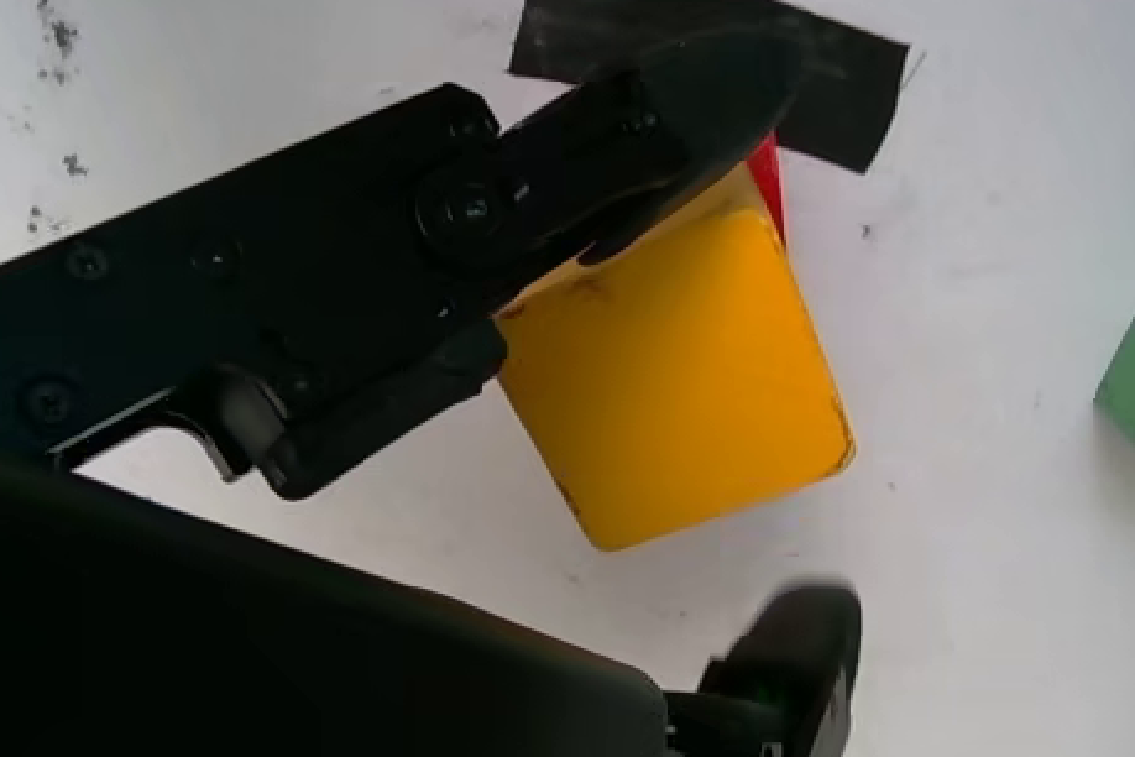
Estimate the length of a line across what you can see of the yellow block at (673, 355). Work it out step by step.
True span ≈ 4.7 cm
Opposite edges: (516, 408), (807, 311)
Apparent span = √((807 − 516)² + (408 − 311)²) = 307 px
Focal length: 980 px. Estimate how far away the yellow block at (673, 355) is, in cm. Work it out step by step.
Distance = focal length × true span / apparent span = 980 × 4.7 / 307 = 15.0 cm
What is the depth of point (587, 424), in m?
0.154
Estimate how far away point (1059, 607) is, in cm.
29.2
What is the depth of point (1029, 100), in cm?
22.0
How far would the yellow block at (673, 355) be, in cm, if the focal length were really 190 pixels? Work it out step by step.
Distance = focal length × true span / apparent span = 190 × 4.7 / 307 = 2.9 cm
